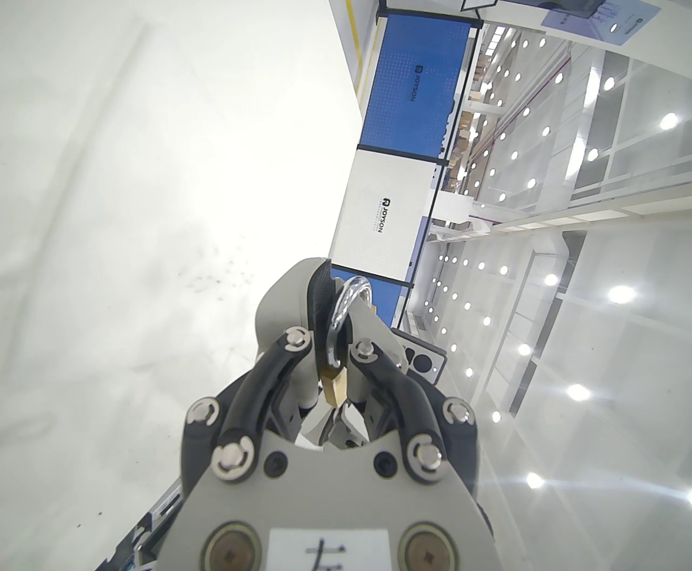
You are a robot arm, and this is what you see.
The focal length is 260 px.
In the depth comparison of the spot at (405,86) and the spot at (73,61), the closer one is the spot at (73,61).
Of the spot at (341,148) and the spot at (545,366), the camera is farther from the spot at (545,366).
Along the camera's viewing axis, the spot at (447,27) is 2.31 metres out.
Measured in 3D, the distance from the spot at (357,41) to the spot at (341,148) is 2.45 metres.
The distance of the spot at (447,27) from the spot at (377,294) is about 2.73 metres.
